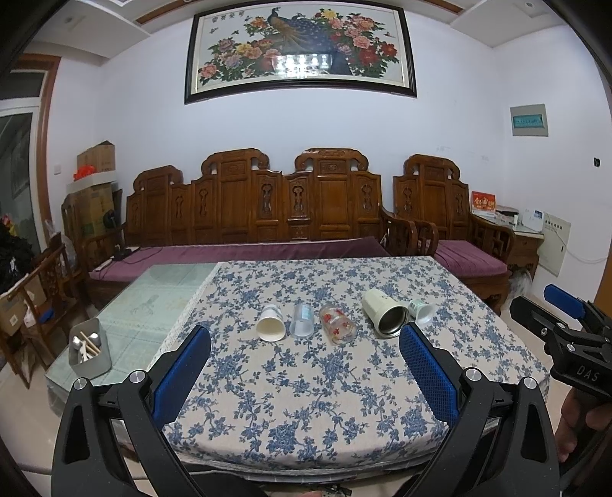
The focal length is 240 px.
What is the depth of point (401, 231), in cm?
118.8
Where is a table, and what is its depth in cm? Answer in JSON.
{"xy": [306, 401], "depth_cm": 38.0}
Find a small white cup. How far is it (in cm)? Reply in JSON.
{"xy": [421, 310], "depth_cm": 57.6}
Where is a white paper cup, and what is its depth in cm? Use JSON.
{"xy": [271, 325], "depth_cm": 53.3}
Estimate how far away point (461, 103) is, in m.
1.331
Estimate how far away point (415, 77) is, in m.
1.288
